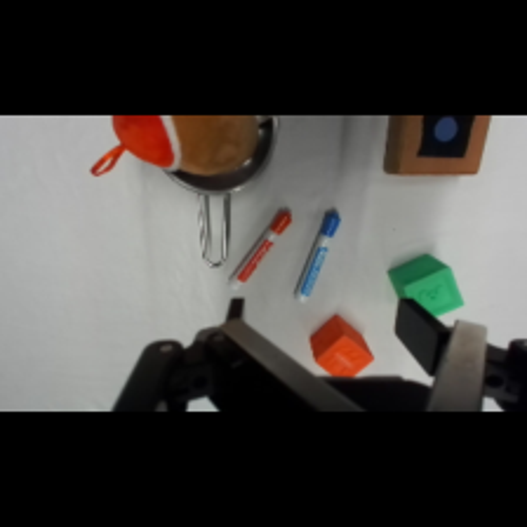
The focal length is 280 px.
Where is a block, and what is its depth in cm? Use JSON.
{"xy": [339, 349], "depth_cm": 36.4}
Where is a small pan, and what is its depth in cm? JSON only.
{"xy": [227, 184], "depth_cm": 30.5}
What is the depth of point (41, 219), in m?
0.367
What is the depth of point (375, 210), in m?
0.352
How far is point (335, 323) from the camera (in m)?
0.388
